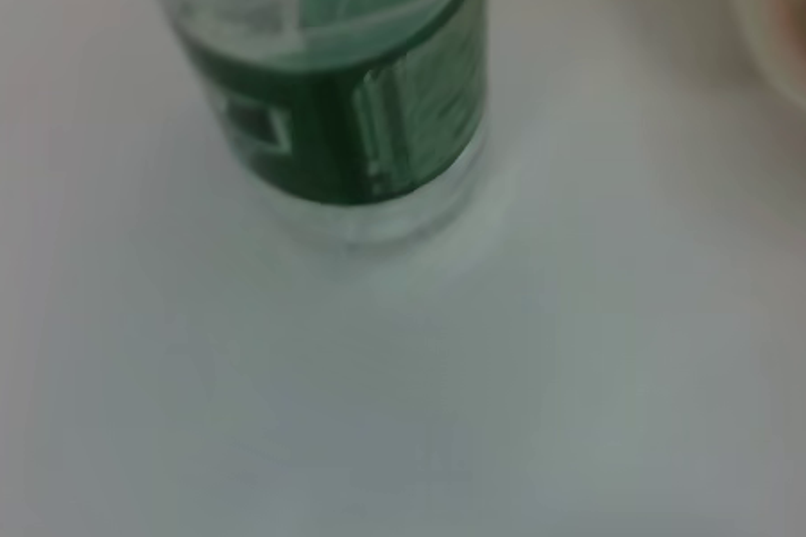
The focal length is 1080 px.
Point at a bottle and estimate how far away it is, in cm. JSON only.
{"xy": [355, 95], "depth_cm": 18.9}
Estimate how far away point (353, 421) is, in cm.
24.6
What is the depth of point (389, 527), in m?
0.239
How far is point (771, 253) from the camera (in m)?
0.251
